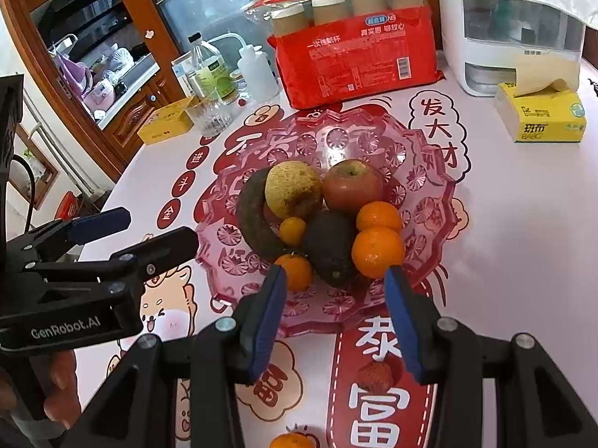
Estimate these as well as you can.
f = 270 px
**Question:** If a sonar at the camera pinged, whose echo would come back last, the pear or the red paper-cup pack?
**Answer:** The red paper-cup pack

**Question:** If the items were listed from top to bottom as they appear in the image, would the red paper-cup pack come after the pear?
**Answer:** No

